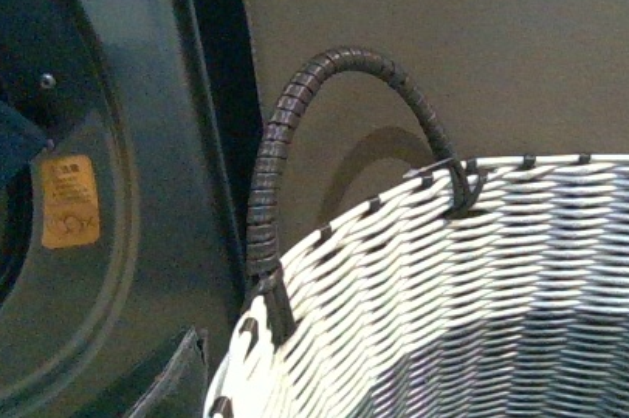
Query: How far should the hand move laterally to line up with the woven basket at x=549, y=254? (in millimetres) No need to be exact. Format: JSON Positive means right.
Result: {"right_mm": 89}
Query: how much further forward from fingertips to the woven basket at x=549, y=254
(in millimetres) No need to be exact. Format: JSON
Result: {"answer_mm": 243}
